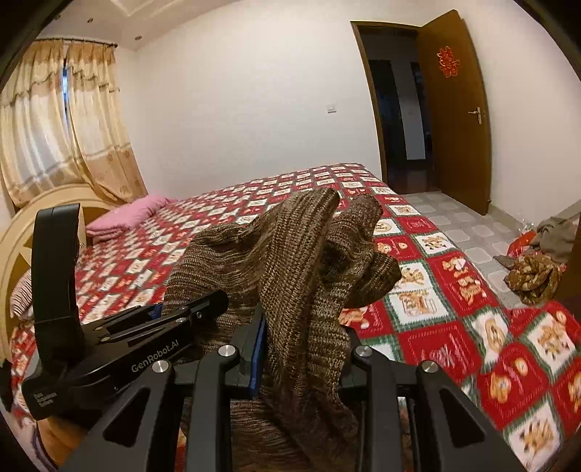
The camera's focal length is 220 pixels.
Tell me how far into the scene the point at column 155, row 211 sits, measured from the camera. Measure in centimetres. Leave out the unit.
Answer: 139.4
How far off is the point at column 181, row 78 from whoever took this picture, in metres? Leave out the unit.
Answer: 1.579
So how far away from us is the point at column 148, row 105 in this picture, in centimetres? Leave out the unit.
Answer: 158.3
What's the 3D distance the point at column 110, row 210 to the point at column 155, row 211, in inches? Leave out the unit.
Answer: 20.9
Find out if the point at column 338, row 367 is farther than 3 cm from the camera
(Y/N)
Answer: Y
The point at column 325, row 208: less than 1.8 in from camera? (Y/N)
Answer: N
